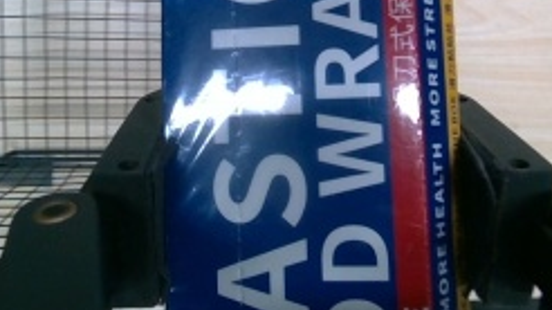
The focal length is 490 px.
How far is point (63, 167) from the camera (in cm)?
34.7
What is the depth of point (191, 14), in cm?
8.2
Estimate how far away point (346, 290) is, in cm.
7.7
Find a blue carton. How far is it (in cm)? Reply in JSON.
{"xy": [301, 160], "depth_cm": 7.9}
